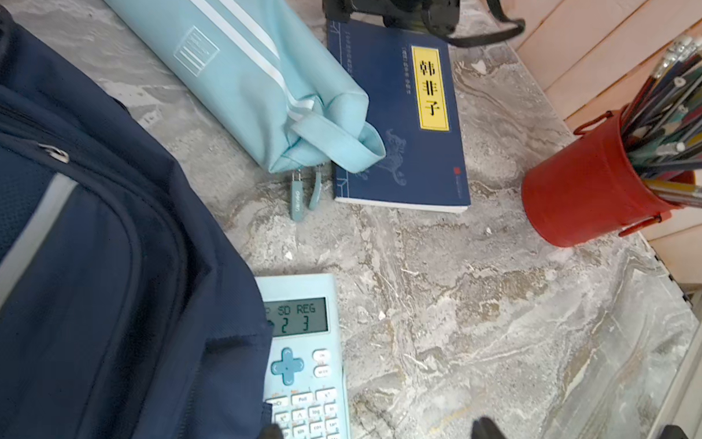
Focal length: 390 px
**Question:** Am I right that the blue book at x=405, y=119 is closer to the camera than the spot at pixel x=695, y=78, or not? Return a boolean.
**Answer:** False

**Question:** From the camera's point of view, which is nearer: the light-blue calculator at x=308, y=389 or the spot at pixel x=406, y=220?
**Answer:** The light-blue calculator at x=308, y=389.

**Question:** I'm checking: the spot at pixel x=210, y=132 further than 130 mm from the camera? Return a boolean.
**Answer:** True

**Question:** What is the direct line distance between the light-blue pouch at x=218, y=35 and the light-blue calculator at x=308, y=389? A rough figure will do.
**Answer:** Around 242 mm.

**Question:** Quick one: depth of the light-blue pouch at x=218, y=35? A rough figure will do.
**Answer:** Around 291 mm.

